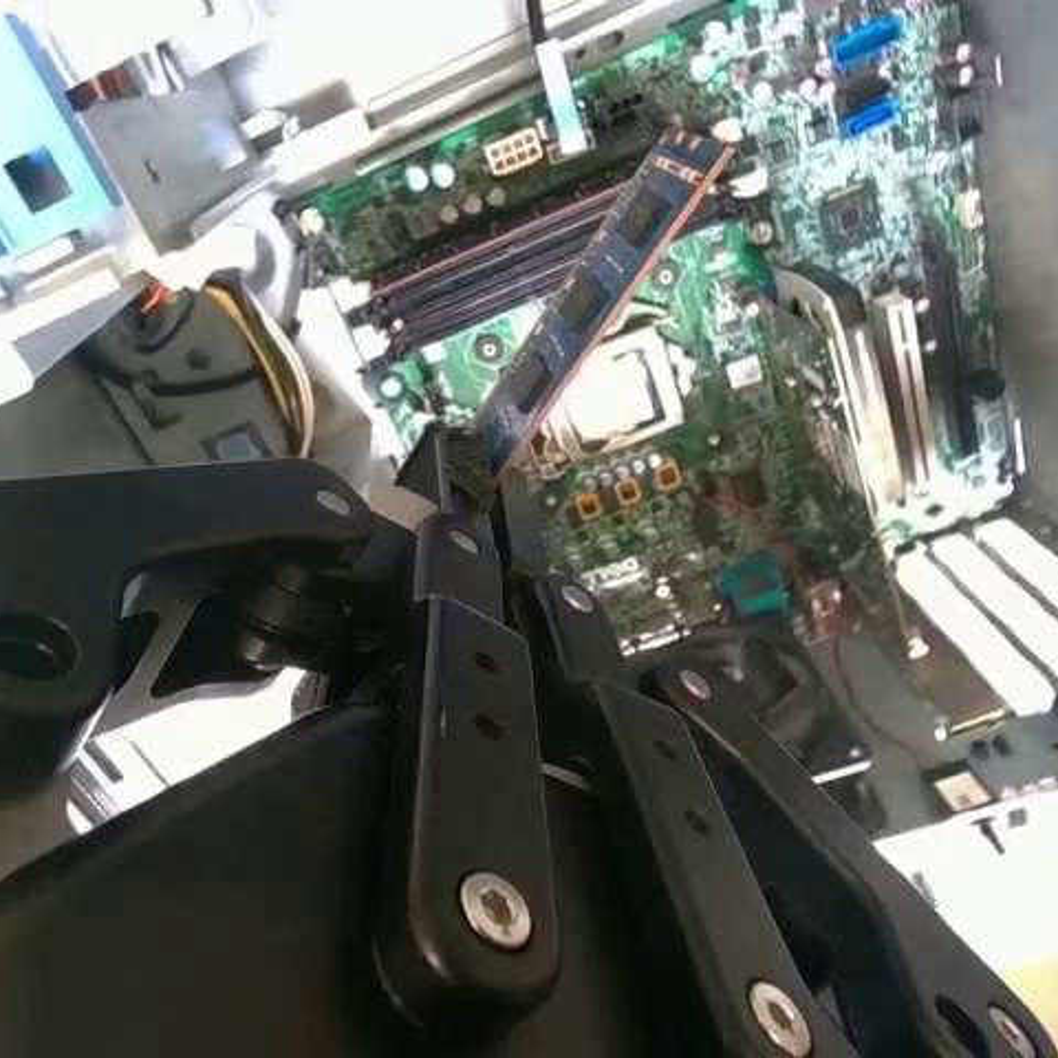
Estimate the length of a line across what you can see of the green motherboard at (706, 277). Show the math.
True span ~ 25.0 cm
Edges: (605, 63), (868, 619)
Apparent span = sqrt((868 - 605)**2 + (619 - 63)**2) = 615 px
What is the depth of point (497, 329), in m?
0.35
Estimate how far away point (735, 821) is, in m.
0.10
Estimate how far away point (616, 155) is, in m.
0.32
